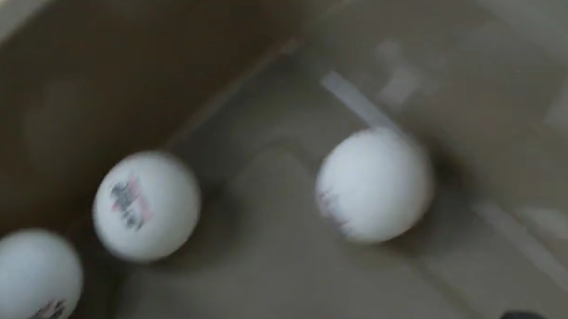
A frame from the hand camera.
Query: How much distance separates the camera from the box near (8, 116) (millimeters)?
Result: 312 mm
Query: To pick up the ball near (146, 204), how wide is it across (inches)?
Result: 1.8 in
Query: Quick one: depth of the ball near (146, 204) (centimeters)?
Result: 32.3 cm
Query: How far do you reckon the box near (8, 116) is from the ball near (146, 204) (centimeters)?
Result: 6.1 cm
